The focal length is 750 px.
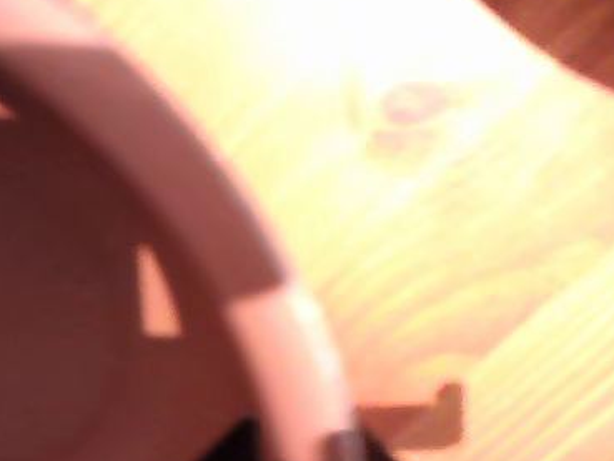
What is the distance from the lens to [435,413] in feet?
0.720

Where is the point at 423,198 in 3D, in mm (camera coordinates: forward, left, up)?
(204, -31, 8)

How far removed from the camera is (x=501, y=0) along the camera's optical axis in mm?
194

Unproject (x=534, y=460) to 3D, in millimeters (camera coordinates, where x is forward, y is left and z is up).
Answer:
(226, -68, -68)

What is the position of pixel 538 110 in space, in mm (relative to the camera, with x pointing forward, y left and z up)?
(201, -60, 31)

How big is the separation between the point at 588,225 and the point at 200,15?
0.117m

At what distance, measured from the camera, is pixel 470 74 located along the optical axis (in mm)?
197

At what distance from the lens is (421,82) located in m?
0.197

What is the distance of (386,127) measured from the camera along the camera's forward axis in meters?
0.199

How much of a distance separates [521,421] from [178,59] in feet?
0.462

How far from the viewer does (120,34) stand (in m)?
0.187

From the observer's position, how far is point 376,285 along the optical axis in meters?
0.209

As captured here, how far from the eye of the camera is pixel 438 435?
0.221 meters

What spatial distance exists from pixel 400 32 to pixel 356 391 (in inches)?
3.90

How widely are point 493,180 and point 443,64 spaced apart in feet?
0.111

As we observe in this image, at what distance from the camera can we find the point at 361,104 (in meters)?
0.196
